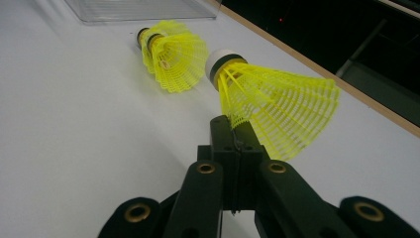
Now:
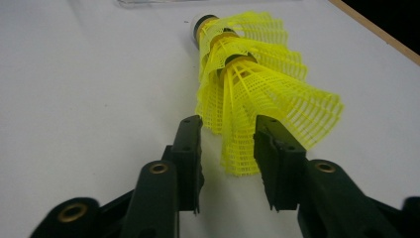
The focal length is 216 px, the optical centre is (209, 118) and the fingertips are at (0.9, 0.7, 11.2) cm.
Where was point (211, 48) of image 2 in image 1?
[148, 47]
